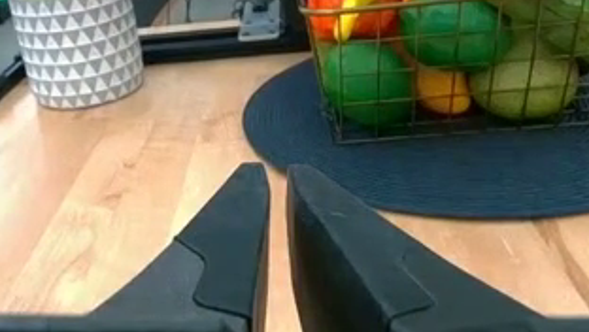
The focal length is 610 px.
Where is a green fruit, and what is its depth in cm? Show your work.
Location: (365, 72)
Endpoints: (321, 83), (412, 83)
Span in the image = 412 - 321 = 91 px
Actual span ≈ 7.0 cm
Depth = focal length × actual span / span in the image = 610 × 7.0 / 91 = 46.9 cm
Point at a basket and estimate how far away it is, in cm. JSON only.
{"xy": [516, 59], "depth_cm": 45.9}
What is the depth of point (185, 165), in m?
0.515
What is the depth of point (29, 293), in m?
0.381
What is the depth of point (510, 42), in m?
0.455
